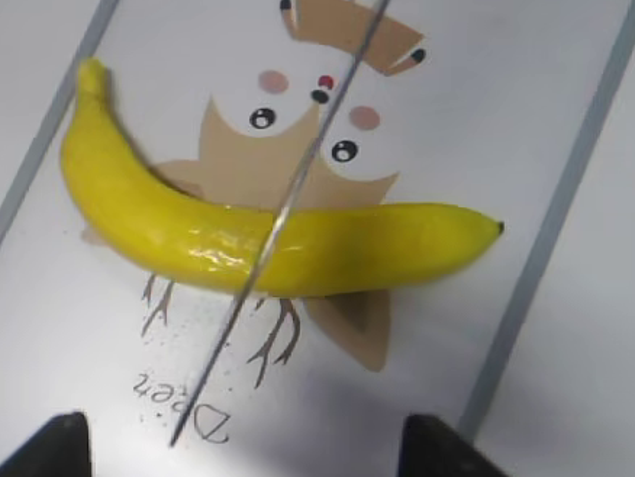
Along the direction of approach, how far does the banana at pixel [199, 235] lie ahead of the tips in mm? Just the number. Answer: 159
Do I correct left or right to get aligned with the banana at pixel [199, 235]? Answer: left
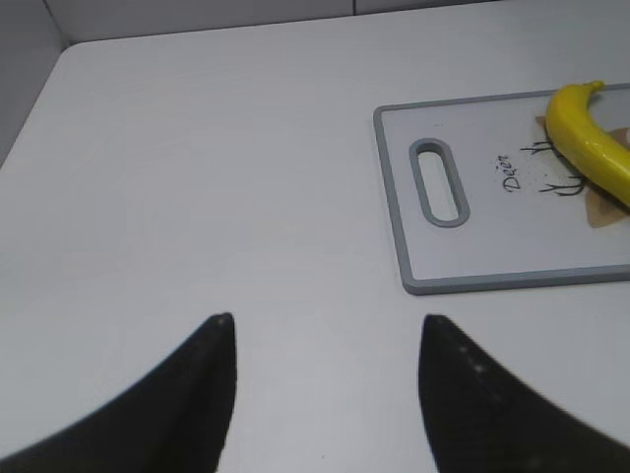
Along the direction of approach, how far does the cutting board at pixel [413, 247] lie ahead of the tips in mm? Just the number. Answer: 264
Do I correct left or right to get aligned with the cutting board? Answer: right
